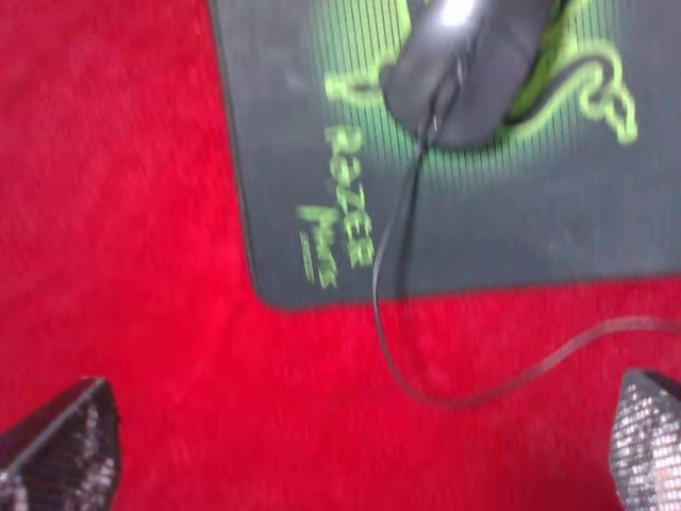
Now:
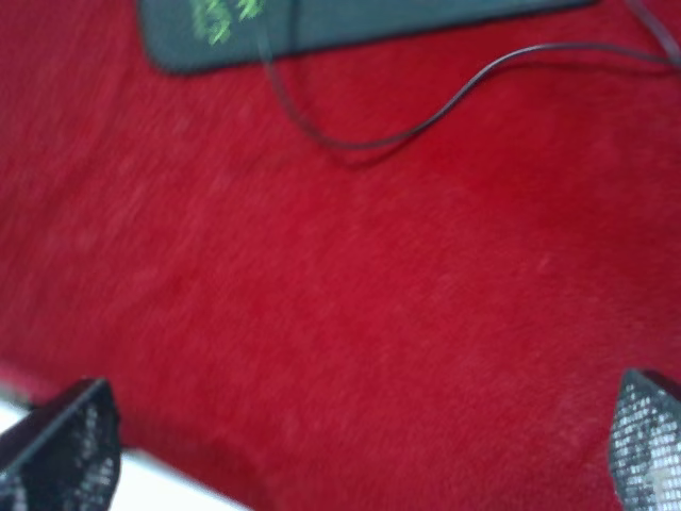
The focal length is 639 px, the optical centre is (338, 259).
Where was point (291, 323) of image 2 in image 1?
out of view
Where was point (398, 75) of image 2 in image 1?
[502, 325]
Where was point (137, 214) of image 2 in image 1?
[245, 433]
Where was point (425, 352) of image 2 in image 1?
out of view
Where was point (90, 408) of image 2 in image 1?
on the gripper
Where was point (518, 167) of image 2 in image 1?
hidden
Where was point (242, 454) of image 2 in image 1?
out of view
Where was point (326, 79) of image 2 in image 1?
[430, 323]
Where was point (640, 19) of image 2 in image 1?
out of view
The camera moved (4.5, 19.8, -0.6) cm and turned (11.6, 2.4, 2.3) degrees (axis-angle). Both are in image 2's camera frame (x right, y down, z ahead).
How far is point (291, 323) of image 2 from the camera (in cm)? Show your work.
Match in image 1: out of view, so can't triangulate
Depth ≈ 33.8 cm
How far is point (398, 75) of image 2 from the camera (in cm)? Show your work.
Match in image 1: (502, 325)
Lens distortion: small
With the camera's turn undone = (502, 325) rotated by (-11.6, -2.4, -2.3) degrees = (485, 453)
Disparity in y = 453 - 75 = 378 px
Pixels from centre = 453 - 259 = 194 px
Depth = (focal length × move down - pixels from centre × move ahead) / disparity = (639 × 19.8 - 194 × (-0.6)) / 378 = (12652.2 - (-116.4)) / 378 = 12768.6 / 378 = 33.8 cm
